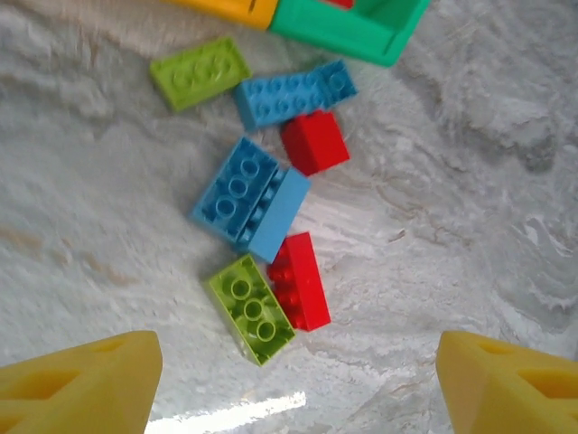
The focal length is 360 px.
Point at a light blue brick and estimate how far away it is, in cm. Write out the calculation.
Location: (274, 216)
Edge pixels: (258, 206), (291, 222)
Span in pixels = √((291 - 258)² + (222 - 206)²) = 37 px
Physical span ≈ 2.4 cm
Depth = focal length × physical span / span in pixels = 360 × 2.4 / 37 = 23.4 cm
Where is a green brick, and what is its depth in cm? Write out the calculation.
Location: (195, 74)
Edge pixels: (190, 49), (211, 96)
Span in pixels = √((211 - 190)² + (96 - 49)²) = 51 px
Physical span ≈ 3.4 cm
Depth = focal length × physical span / span in pixels = 360 × 3.4 / 51 = 24.0 cm
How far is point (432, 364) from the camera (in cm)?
32.4
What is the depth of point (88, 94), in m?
0.210
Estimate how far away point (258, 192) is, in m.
0.233
